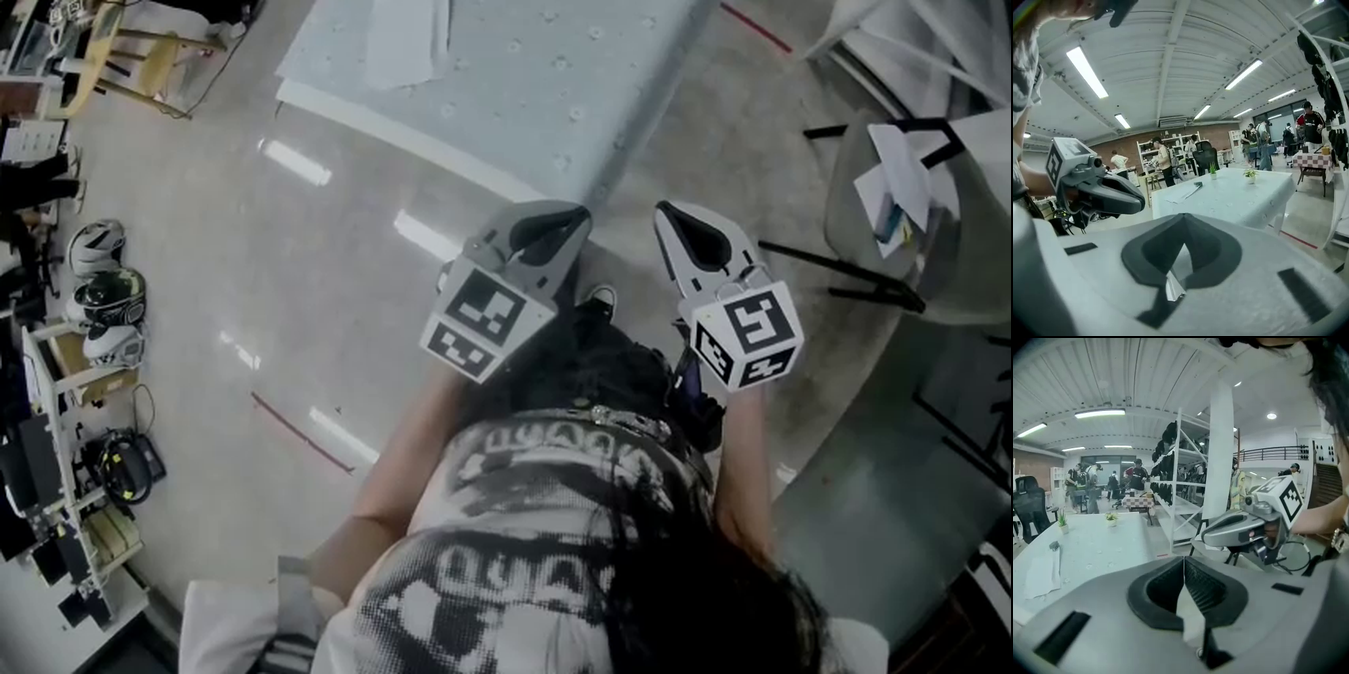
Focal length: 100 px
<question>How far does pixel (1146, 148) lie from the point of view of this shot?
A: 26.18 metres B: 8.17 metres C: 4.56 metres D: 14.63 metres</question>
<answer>C</answer>
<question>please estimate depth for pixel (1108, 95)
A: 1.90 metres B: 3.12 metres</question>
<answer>A</answer>
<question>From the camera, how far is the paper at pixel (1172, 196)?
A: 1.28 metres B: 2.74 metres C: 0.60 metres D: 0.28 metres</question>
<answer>C</answer>
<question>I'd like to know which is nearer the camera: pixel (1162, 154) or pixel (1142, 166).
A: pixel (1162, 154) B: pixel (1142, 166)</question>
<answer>A</answer>
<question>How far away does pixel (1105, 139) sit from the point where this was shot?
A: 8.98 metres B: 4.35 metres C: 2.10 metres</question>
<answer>B</answer>
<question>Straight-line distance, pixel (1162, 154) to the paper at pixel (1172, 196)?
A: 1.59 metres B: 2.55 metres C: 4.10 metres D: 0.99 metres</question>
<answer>A</answer>
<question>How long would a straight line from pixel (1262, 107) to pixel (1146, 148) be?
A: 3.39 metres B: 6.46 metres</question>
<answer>B</answer>
